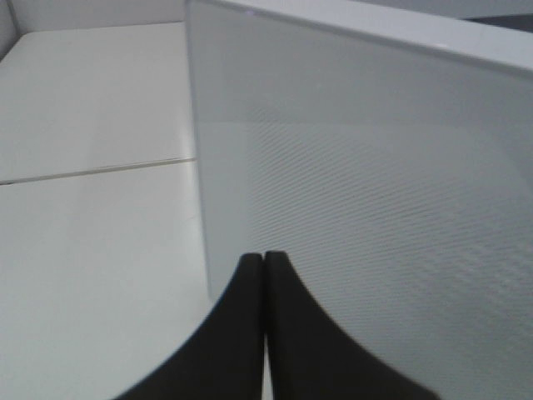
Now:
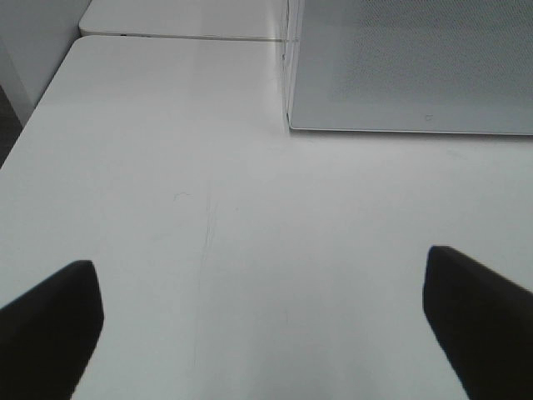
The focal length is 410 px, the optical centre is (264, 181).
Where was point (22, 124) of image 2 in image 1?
out of view
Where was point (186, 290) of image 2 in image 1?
out of view
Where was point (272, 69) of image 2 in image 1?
[191, 203]
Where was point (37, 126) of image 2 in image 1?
out of view
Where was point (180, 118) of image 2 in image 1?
[47, 318]
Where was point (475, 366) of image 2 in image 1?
on the gripper
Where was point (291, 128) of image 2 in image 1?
hidden
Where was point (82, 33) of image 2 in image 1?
out of view
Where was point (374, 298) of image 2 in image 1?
out of view
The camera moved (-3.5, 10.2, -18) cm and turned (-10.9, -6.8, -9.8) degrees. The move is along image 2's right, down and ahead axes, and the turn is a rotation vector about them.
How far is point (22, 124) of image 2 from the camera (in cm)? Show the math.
Match in image 1: out of view, so can't triangulate
Estimated depth ≈ 56.8 cm
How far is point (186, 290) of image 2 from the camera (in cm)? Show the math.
Match in image 1: out of view, so can't triangulate
Estimated depth ≈ 39.4 cm
